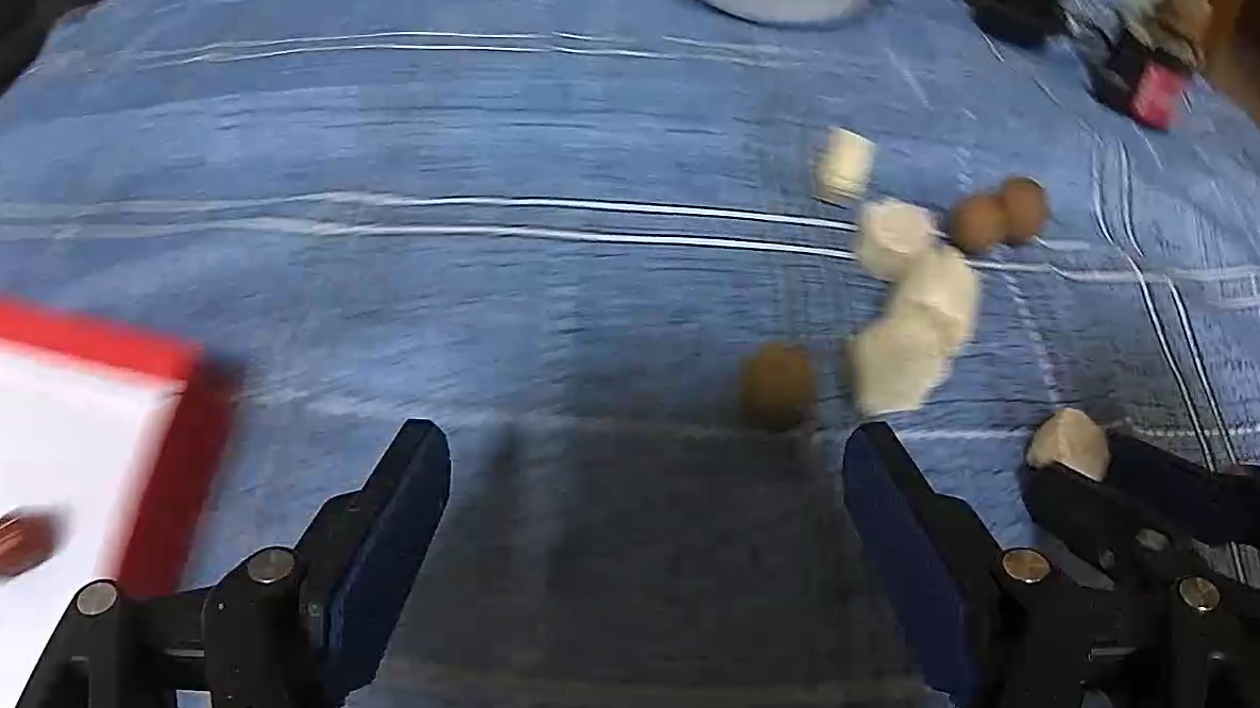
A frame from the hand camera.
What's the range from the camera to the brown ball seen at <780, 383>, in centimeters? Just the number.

15.9

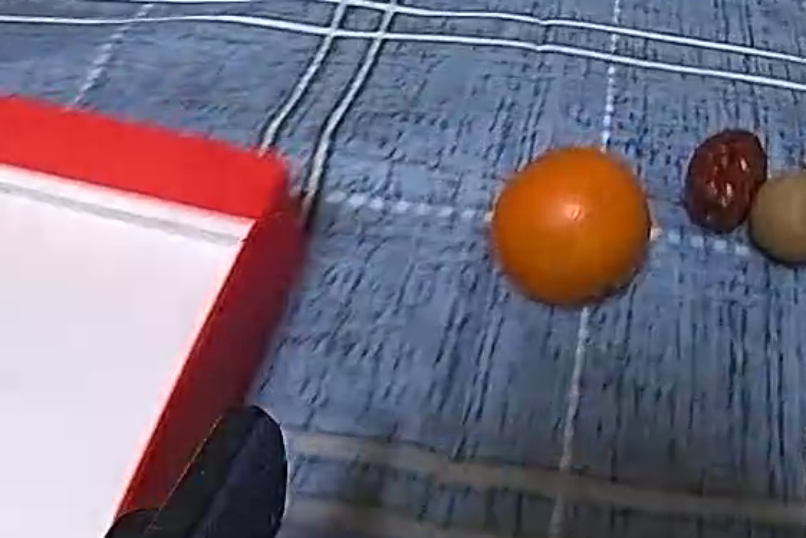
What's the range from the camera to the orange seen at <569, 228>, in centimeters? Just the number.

17.8

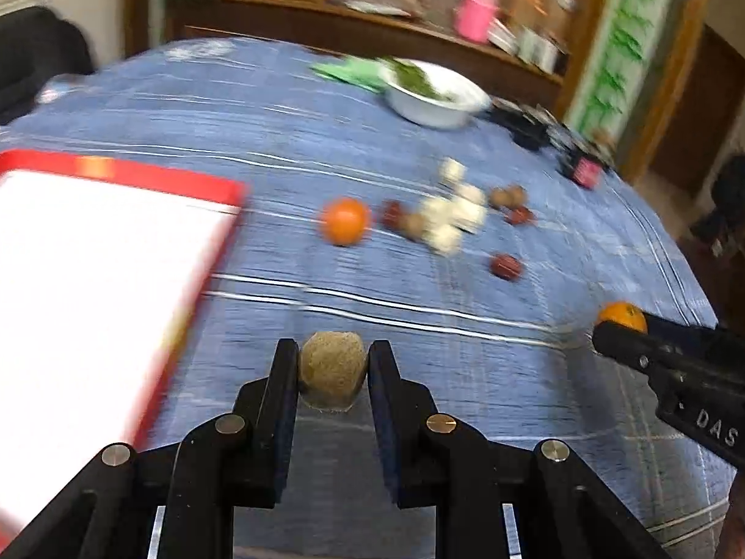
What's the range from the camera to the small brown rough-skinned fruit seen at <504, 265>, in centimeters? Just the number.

25.6

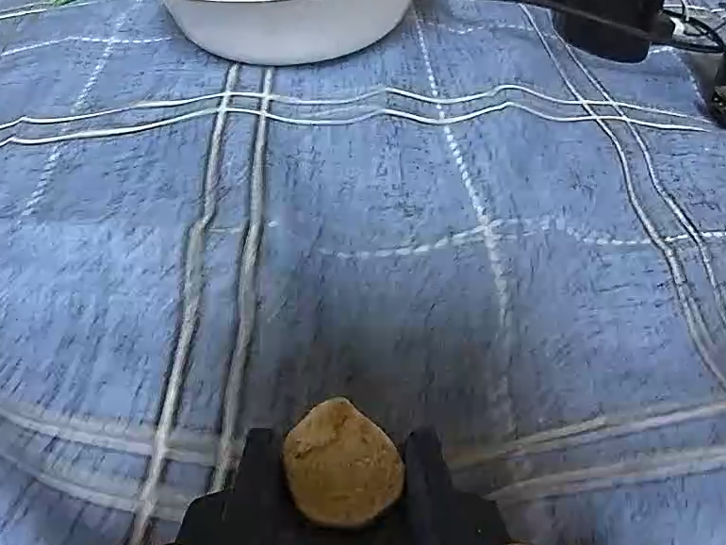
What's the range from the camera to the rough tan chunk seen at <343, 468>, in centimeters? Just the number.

11.0

